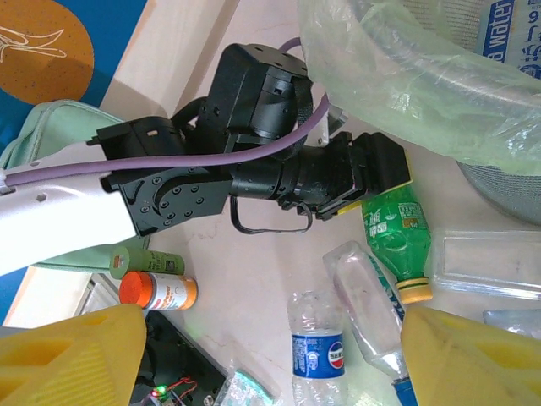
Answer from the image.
(1) how far is it pixel (x=378, y=361) to the orange-capped bottle at (x=156, y=292)
Measure in mm. Tell me briefly.
Solution: 300mm or so.
(2) How far away from the viewer does the orange-capped bottle at (x=156, y=292) sit? Measure in mm. Tell me briefly.
Solution: Somewhere near 461mm.
(3) Determine whether pixel (x=419, y=304) is positioned farther from the camera than pixel (x=107, y=86). (yes/no)
Solution: No.
(4) Could you estimate how far pixel (x=378, y=361) is from the camera? Measure in mm. Tell me briefly.
Solution: Estimated at 319mm.
(5) How far away from the viewer does pixel (x=411, y=21) sit? Measure in mm. Answer in a sentence.
Solution: I'd estimate 124mm.
